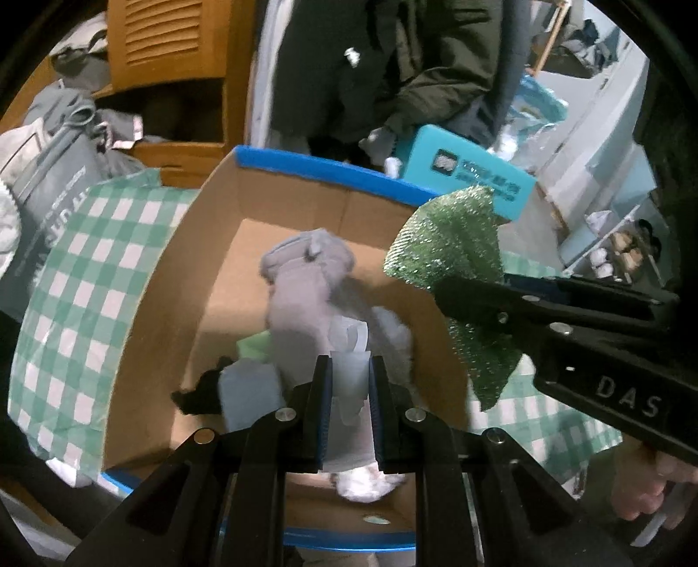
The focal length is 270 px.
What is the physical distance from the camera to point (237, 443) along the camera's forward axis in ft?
0.221

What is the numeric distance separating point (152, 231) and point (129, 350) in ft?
0.757

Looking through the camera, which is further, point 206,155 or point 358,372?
point 206,155

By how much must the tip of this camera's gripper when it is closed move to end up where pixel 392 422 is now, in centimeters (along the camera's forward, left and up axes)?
(-5.4, -1.5, -0.6)

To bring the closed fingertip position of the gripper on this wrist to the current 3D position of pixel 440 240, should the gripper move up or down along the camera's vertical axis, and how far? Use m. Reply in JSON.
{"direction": "up", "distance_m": 0.059}

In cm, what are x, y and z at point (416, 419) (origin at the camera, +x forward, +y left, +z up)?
(7.6, -2.2, -3.9)

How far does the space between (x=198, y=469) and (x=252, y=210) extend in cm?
30.6

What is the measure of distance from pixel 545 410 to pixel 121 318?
0.602 meters

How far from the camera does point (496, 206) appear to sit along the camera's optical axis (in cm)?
55.4

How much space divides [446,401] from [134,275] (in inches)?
14.40

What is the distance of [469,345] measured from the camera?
119 mm

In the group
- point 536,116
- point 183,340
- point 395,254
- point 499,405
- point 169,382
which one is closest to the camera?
point 395,254

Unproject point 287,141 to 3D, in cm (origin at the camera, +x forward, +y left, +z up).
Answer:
(63.5, 16.3, 42.0)

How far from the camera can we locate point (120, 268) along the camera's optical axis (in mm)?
256

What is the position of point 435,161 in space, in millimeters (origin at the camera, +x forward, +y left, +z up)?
(478, -180, 271)

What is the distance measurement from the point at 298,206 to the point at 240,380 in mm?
203

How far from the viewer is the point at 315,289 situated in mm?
218

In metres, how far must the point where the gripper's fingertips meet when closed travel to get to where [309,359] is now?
0.063

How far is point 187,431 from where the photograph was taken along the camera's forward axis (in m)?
0.199

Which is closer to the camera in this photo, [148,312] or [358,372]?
[358,372]

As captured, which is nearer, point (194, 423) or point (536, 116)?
point (194, 423)

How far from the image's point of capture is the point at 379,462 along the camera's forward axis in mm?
69

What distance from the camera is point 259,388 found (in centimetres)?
17.1

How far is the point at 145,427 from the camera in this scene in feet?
0.488

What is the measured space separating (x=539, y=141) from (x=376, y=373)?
2.198ft

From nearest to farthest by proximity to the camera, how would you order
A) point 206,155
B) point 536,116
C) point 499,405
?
point 499,405, point 536,116, point 206,155

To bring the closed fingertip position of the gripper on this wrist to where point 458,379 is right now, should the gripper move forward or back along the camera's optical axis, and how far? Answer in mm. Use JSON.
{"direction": "forward", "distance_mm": 40}
